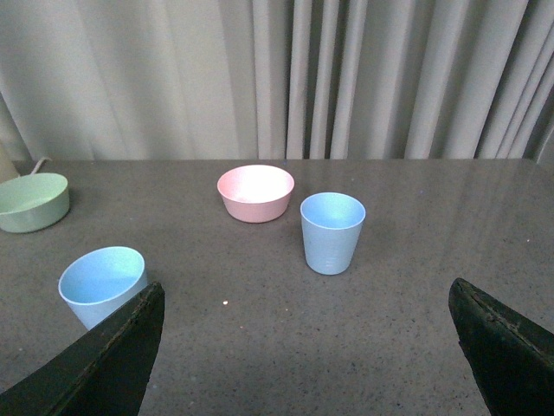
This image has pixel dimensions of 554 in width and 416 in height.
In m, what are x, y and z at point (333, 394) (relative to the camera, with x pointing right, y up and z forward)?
(0.050, -0.162, 0.304)

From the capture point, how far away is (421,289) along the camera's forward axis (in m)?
0.410

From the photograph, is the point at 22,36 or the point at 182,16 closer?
the point at 182,16

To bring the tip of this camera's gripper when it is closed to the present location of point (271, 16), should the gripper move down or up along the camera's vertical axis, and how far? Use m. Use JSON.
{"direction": "up", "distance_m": 0.339}

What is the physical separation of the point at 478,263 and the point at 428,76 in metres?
0.368

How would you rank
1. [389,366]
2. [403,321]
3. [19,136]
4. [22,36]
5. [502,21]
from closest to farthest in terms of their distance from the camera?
[389,366] < [403,321] < [502,21] < [22,36] < [19,136]

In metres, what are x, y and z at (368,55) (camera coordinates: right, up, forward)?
(0.161, 0.278, 0.607)

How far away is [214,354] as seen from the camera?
1.110 ft

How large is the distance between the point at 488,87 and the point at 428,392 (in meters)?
0.551

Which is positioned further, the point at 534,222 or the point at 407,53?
the point at 407,53

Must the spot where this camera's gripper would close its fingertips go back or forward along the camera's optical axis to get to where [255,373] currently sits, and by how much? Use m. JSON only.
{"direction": "forward", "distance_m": 0.221}

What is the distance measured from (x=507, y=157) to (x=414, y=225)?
357 millimetres

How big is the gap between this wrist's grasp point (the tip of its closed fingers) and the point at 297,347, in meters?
0.269

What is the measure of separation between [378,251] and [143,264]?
302 mm

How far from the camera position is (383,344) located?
346mm

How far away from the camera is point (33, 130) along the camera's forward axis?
2.307ft

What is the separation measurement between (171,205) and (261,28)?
32.7cm

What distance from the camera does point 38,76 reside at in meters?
0.639

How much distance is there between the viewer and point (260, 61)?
596 mm

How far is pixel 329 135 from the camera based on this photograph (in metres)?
0.713

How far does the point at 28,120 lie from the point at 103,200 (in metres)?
0.285

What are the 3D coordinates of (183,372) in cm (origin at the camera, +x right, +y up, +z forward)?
(-8.8, -15.1, 32.2)

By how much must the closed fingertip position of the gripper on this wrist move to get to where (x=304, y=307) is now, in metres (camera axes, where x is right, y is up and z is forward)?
(0.022, -0.084, 0.286)

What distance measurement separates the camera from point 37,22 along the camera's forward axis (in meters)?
0.582

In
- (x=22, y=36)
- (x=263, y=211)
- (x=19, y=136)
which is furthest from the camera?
(x=19, y=136)

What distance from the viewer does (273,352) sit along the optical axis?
34.0 centimetres
